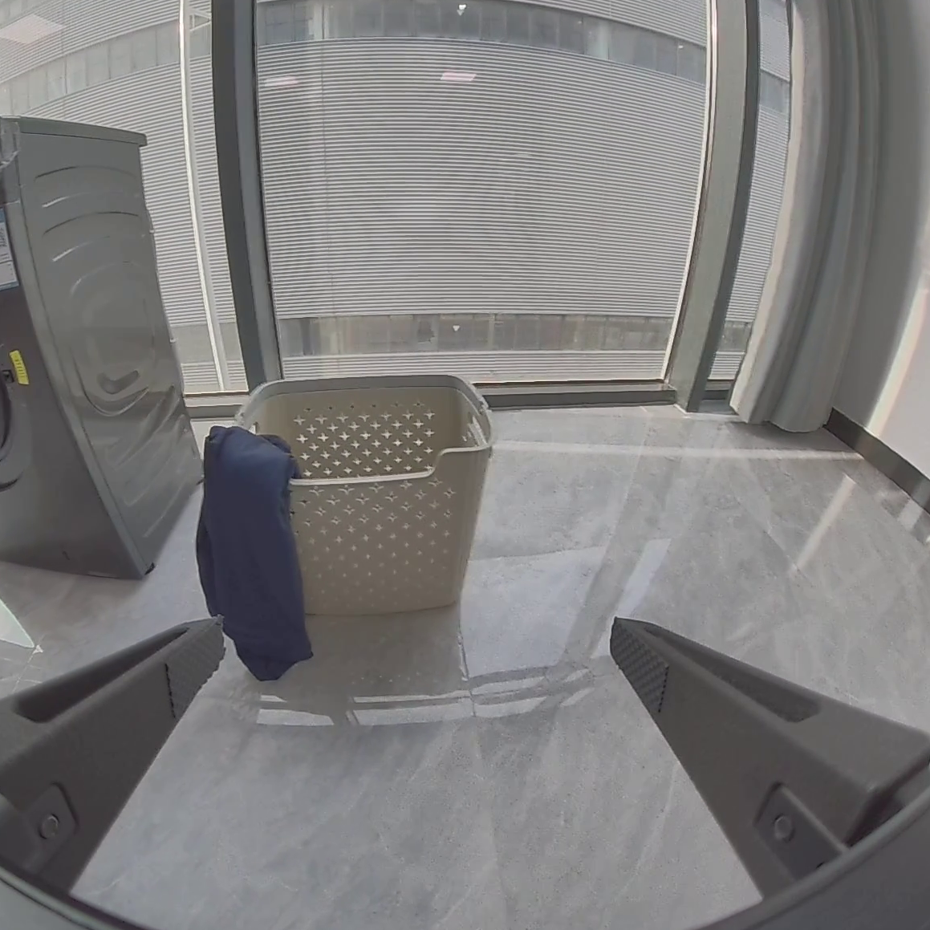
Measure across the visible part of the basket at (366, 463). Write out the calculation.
True size ~ 41.5 cm
Edges: (363, 377), (372, 614)
Size in the image = sqrt((372 - 363)**2 + (614 - 377)**2) = 237 px
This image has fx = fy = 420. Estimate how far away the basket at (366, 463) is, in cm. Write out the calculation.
Depth = focal length * true size / size in the image = 420 * 41.5 / 237 = 73.5 cm
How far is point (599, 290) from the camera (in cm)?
130.9
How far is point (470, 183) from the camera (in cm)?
112.1
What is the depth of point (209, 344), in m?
1.287
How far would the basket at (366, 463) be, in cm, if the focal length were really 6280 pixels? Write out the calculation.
Depth = focal length * true size / size in the image = 6280 * 41.5 / 237 = 1099.7 cm
